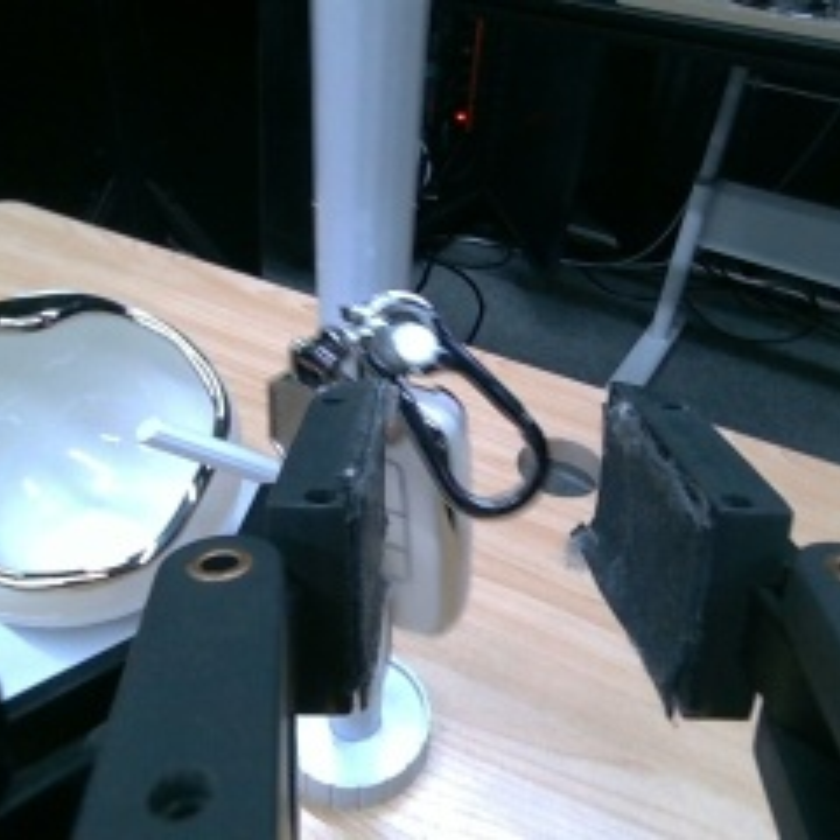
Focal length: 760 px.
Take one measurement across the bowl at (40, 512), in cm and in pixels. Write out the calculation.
True size ≈ 12.4 cm
Edges: (57, 295), (57, 624)
Size in pixels = 624 - 295 = 329 px
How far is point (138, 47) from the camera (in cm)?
134.0
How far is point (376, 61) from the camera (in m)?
0.138
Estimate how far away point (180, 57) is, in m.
1.416
